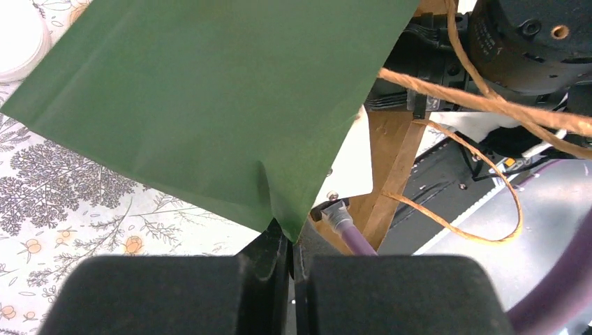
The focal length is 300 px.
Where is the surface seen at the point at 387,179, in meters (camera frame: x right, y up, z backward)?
(0.066, -0.006, -0.221)

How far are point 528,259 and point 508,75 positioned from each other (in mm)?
591

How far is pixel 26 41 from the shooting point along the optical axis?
288 mm

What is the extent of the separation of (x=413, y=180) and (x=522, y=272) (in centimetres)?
30.4

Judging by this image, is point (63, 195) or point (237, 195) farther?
point (63, 195)

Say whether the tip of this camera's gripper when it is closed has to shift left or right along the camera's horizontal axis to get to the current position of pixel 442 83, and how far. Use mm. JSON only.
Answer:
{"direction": "right", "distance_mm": 82}

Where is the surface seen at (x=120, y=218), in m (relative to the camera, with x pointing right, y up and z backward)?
(-0.201, -0.054, -0.338)

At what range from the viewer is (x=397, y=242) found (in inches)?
17.93

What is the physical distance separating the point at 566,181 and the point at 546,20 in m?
0.669

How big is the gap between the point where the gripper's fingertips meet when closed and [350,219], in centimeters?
3.2

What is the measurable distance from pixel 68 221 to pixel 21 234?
0.138 ft

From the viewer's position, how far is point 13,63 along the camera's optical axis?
11.22 inches

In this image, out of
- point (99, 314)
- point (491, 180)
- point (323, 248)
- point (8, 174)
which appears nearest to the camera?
point (99, 314)

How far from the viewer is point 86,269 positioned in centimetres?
3.4

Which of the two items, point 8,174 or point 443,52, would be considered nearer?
point 443,52

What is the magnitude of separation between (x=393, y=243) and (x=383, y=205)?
25.9cm

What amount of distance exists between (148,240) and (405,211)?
0.359m

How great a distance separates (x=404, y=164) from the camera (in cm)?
22.4

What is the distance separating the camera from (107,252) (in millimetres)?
335

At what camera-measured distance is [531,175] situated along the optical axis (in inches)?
21.61

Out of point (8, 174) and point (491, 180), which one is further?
point (491, 180)

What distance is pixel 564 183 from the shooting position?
0.581 m

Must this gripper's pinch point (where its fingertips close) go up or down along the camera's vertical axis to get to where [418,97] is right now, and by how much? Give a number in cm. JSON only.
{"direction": "up", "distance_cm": 6.2}

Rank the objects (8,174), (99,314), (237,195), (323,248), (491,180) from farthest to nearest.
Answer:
(491,180) → (8,174) → (237,195) → (323,248) → (99,314)

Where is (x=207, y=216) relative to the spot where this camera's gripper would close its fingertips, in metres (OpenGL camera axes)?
(-0.108, -0.037, -0.220)

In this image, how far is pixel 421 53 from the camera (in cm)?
16.4

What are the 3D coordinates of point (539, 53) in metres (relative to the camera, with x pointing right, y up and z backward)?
(0.080, 0.039, -0.097)
